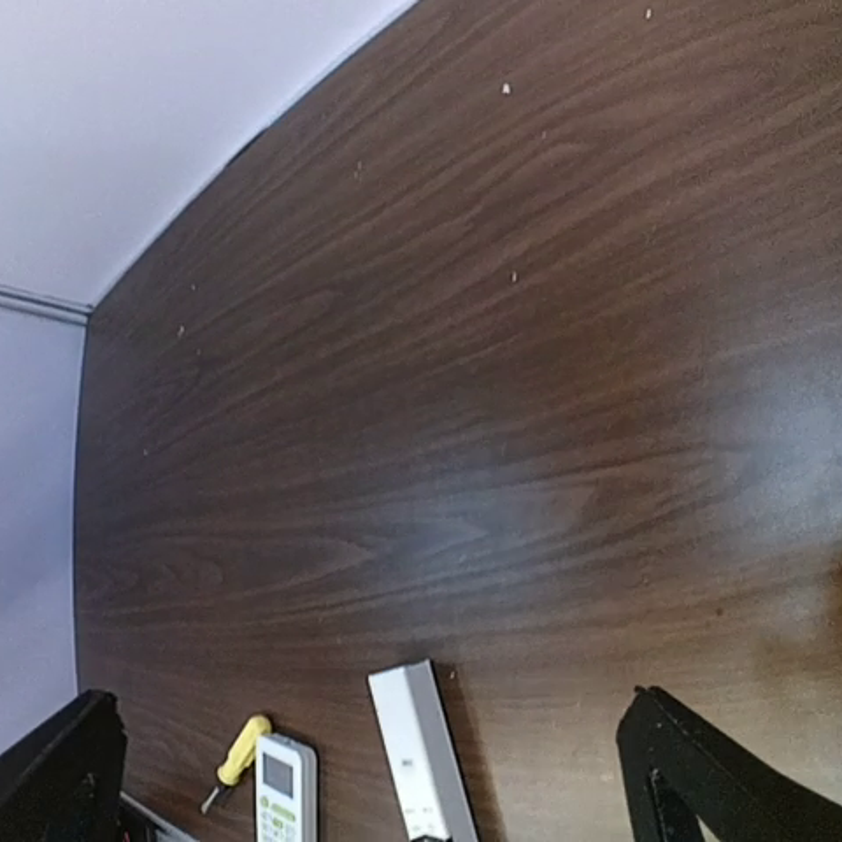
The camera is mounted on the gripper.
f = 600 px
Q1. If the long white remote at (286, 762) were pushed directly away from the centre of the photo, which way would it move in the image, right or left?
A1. Left

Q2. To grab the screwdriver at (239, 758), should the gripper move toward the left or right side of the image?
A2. Left

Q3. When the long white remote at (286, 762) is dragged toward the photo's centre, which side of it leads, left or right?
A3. Right

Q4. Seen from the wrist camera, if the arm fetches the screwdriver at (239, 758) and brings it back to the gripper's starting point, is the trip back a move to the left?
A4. No

